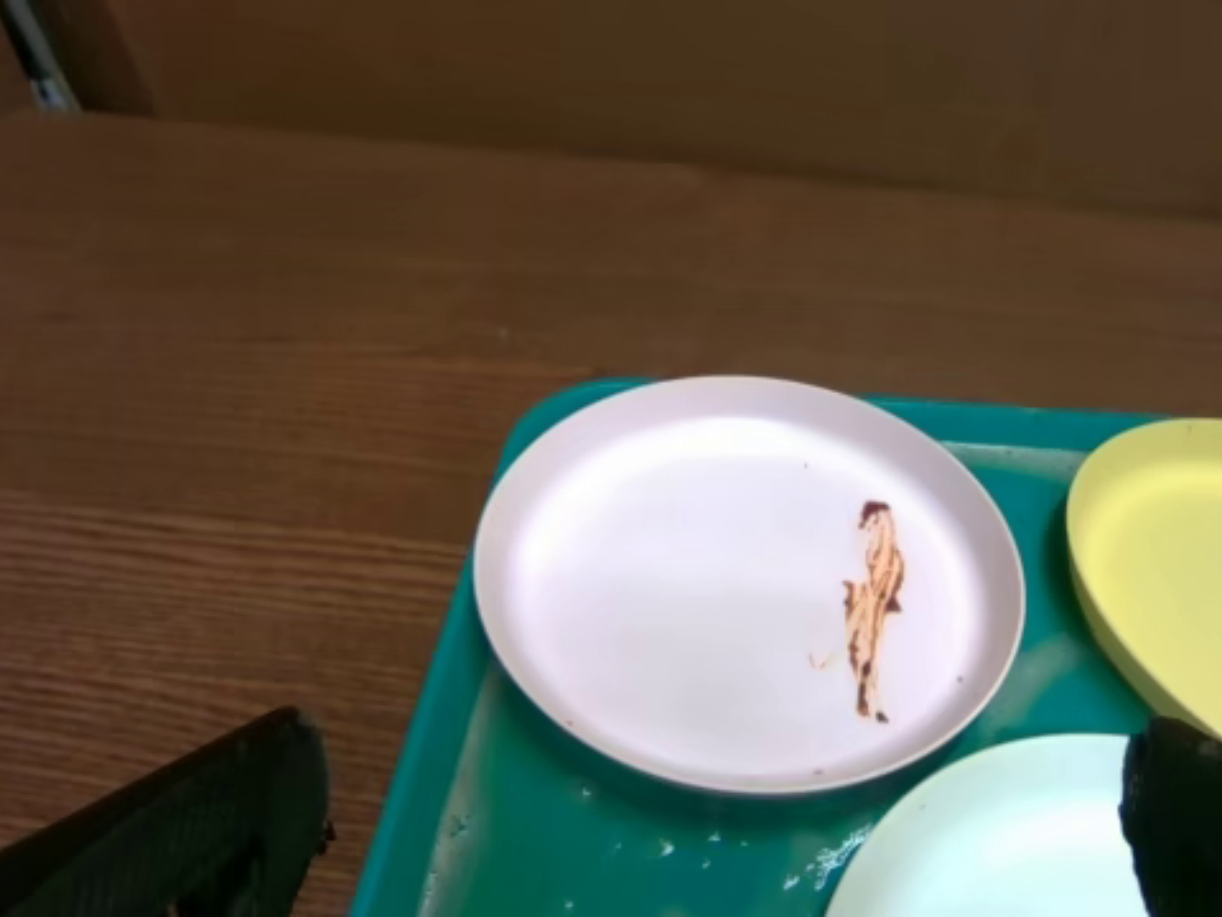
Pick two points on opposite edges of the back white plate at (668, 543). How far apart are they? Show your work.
Real size: about 18.1 cm
Edges: (477, 585), (1022, 585)
Size in the image = 1022 - 477 = 545 px
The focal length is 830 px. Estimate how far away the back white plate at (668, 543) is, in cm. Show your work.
Depth = focal length * real size / size in the image = 830 * 18.1 / 545 = 27.6 cm
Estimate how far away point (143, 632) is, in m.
0.266
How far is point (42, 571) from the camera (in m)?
0.281
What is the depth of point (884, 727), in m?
0.252
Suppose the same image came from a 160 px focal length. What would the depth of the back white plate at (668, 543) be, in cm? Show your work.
Depth = focal length * real size / size in the image = 160 * 18.1 / 545 = 5.3 cm
